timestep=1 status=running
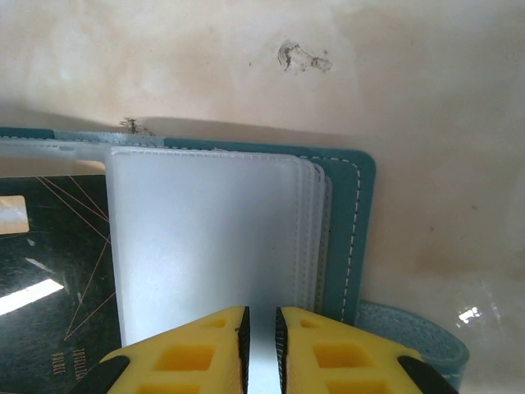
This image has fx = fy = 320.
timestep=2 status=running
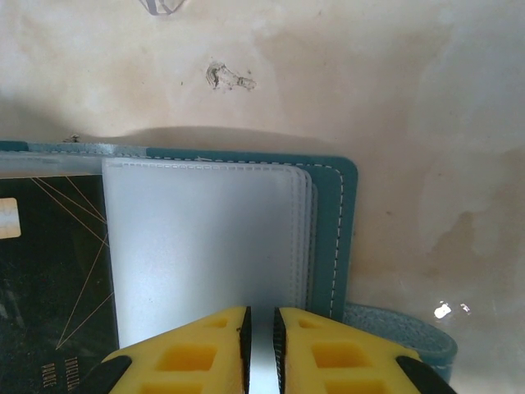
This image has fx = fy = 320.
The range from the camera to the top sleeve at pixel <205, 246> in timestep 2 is 9cm.
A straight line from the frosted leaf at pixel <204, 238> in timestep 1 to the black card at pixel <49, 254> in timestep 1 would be 5cm long.
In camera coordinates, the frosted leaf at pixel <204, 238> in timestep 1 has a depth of 9cm.
